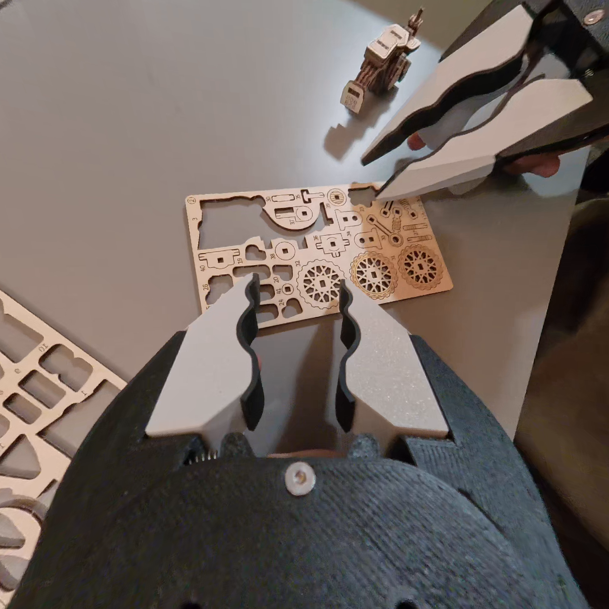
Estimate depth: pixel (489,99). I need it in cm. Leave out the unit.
16.3
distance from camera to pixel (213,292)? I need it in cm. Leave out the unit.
15.0
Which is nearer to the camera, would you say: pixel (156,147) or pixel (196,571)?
pixel (196,571)
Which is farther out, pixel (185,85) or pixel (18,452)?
pixel (185,85)
